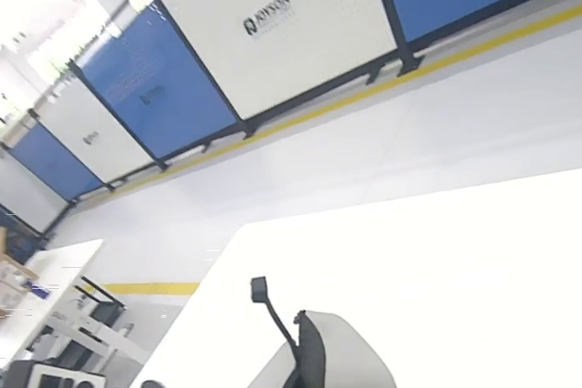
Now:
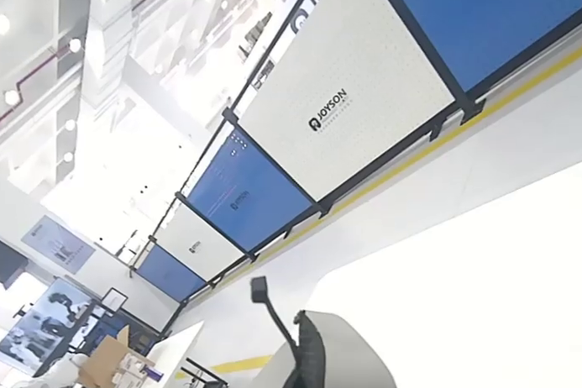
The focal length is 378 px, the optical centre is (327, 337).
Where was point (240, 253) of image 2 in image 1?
[148, 158]
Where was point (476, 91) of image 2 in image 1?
[417, 44]
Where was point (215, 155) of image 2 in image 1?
[126, 27]
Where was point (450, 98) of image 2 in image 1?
[393, 44]
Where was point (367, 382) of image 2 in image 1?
moved
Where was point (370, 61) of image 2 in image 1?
out of view
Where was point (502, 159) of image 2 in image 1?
[431, 128]
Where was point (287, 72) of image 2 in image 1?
out of view
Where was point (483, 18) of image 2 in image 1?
out of view
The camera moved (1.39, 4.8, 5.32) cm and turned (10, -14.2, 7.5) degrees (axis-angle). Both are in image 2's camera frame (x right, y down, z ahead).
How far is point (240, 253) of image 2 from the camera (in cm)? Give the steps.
In image 1: (148, 158)
Lens distortion: small
Corrected for the turn = (148, 158) rotated by (-10, 14.2, -7.5) degrees = (245, 260)
Disparity in y = 260 − 253 = 7 px, too small to triangulate
Depth ≈ 396.8 cm
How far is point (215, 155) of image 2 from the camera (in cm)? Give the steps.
In image 1: (126, 27)
Lens distortion: small
Corrected for the turn = (126, 27) rotated by (-10, 14.2, -7.5) degrees = (221, 163)
Disparity in y = 163 − 155 = 8 px, too small to triangulate
Depth ≈ 307.5 cm
